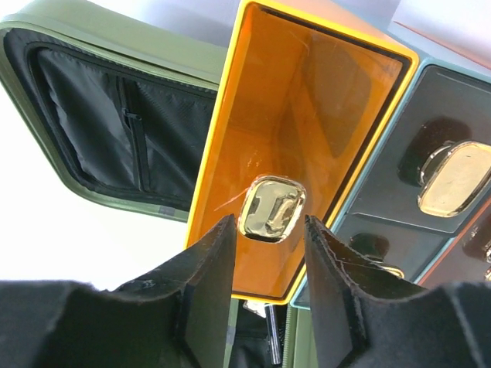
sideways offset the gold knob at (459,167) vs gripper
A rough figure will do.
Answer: Right by 8 centimetres
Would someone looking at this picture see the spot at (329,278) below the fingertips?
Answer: Yes
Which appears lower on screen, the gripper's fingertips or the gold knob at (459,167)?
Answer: The gripper's fingertips
